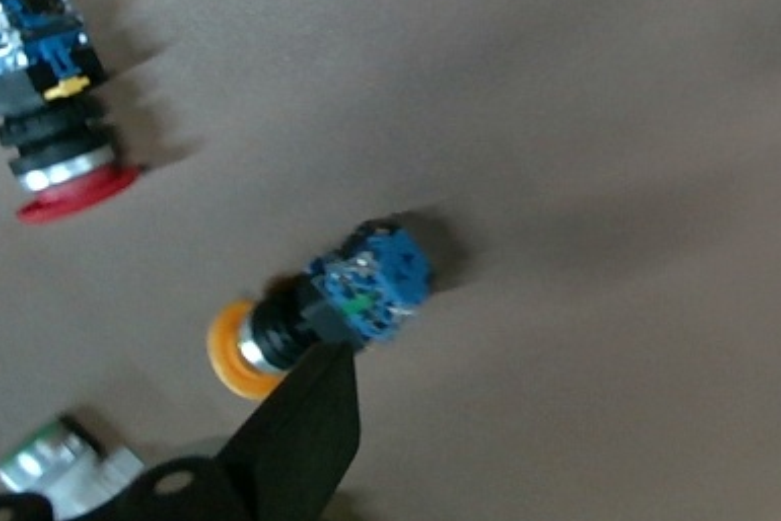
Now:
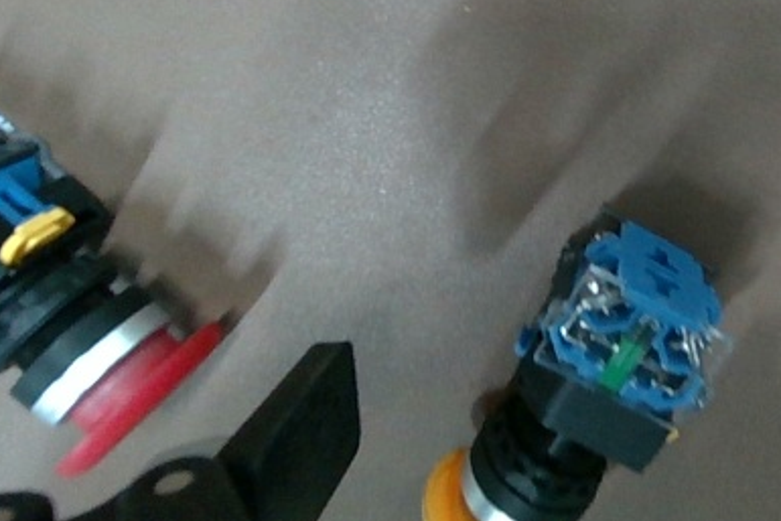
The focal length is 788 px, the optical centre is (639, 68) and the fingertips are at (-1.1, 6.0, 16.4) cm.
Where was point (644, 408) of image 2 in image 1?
[357, 330]
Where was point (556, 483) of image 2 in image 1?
[293, 345]
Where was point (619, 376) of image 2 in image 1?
[352, 310]
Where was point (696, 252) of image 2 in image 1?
[431, 261]
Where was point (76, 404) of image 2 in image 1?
[45, 188]
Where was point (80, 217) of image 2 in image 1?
[91, 81]
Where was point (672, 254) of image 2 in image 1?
[415, 257]
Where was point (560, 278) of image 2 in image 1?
[348, 245]
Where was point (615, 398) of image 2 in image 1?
[345, 318]
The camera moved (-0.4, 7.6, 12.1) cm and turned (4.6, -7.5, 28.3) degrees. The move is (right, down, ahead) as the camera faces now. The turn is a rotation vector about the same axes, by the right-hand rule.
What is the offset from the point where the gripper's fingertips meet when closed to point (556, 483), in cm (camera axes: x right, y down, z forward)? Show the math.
Same point in image 1: (293, 345)
Lens distortion: small, but there's too little parallax to triangulate reliably
Depth by eye ≈ 16.5 cm
Right of the camera = (x - centre x) · depth / focal length = (556 - 639) · 16.5 / 788 = -1.7 cm
Down from the camera = (y - centre y) · depth / focal length = (483 - 68) · 16.5 / 788 = 8.7 cm
From the fingertips = (right, down, depth) - fingertips = (-1.7, 8.7, 16.5) - (-1.1, 6.0, 16.4) = (-0.6, 2.7, 0.1) cm
Would closing now pinch that exact spot? no
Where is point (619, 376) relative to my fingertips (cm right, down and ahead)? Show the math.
Same point in image 1: (352, 310)
Lens distortion: small
With the camera's turn undone = (352, 310) rotated by (-4.6, 7.5, -28.3) degrees = (615, 455)
Parallax in y = 455 - 376 = 79 px
Pixels from centre = 455 - 68 = 387 px
Depth = (focal length · move down - pixels from centre · move ahead) / parallax = (788 · 7.6 - 387 · 12.1) / 79 = (5988.8 - 4682.7) / 79 = 1306.1 / 79 = 16.5 cm
Right of the camera = (x - centre x) · depth / focal length = (619 - 639) · 16.5 / 788 = -0.4 cm
Down from the camera = (y - centre y) · depth / focal length = (376 - 68) · 16.5 / 788 = 6.4 cm
From the fingertips = (right, down, depth) - fingertips = (-0.4, 6.4, 16.5) - (-1.1, 6.0, 16.4) = (0.7, 0.4, 0.1) cm
Would closing now pinch that exact spot? yes
